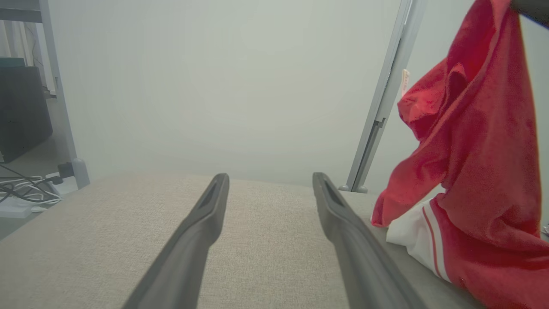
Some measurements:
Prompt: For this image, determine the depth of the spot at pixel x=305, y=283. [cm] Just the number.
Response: 23

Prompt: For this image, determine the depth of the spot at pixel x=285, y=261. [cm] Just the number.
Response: 25

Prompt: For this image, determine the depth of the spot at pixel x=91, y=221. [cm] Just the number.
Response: 28

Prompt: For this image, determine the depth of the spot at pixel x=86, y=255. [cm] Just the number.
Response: 23

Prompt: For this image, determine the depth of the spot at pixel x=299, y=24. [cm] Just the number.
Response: 58

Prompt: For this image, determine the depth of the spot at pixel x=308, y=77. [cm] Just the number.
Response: 63

